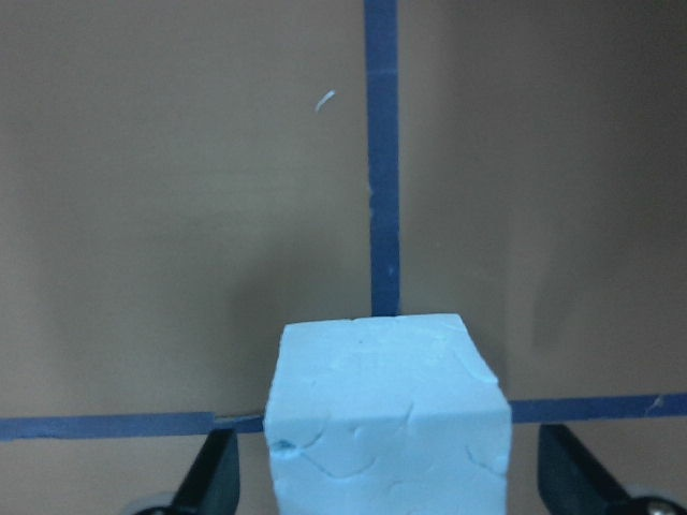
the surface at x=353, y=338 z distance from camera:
160 mm
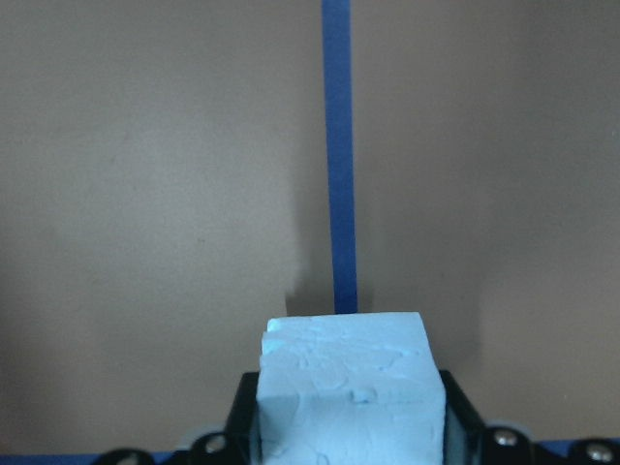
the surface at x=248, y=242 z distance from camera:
189 mm
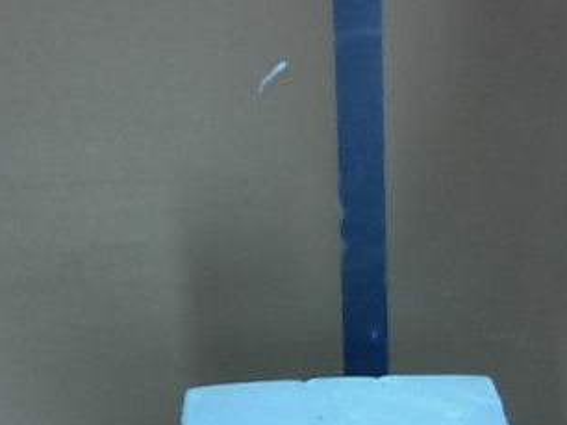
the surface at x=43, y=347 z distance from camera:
190 mm
